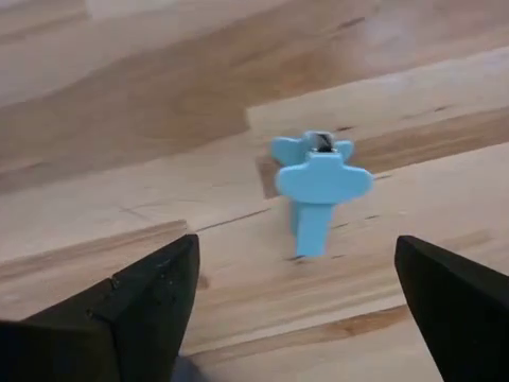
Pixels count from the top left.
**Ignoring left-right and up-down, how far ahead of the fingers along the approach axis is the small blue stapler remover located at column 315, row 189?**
0.031 m

